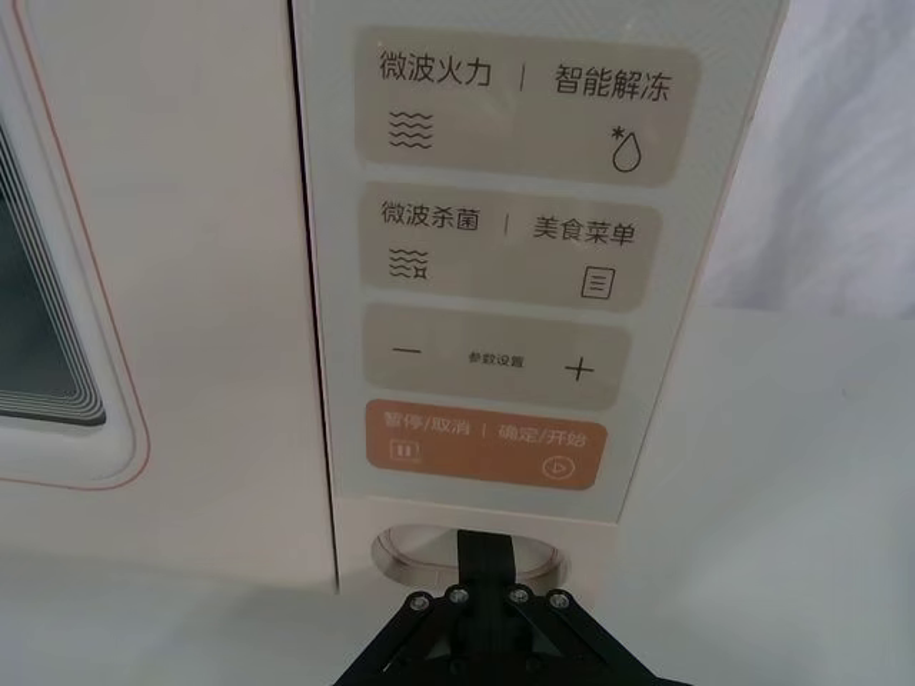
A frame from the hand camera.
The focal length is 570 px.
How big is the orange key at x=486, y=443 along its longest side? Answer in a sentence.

The length of the orange key at x=486, y=443 is about 5.8 cm.

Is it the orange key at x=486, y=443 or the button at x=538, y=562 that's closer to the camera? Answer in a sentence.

Between the orange key at x=486, y=443 and the button at x=538, y=562, the lens is nearest to the orange key.

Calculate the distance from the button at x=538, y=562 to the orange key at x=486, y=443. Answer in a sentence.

Measured point to point, the button at x=538, y=562 and the orange key at x=486, y=443 are 5.5 cm apart.

